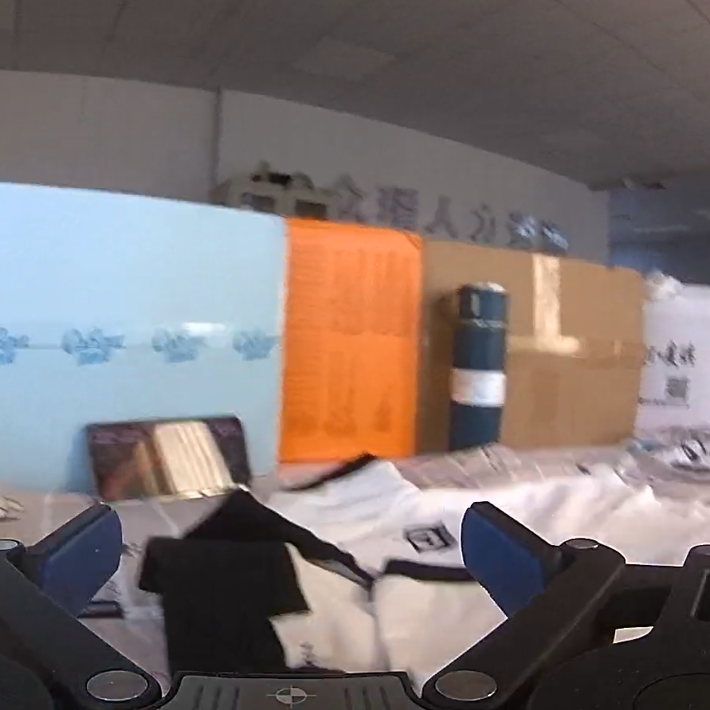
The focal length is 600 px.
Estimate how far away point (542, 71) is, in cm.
334.2
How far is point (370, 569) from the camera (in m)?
0.347
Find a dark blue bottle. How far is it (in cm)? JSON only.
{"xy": [480, 369], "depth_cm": 68.9}
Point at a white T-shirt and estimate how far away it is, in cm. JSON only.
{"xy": [584, 511], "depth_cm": 45.4}
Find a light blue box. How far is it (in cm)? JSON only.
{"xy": [37, 313], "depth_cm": 47.4}
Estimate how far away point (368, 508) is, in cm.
44.7
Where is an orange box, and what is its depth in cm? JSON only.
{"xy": [348, 337], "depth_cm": 71.2}
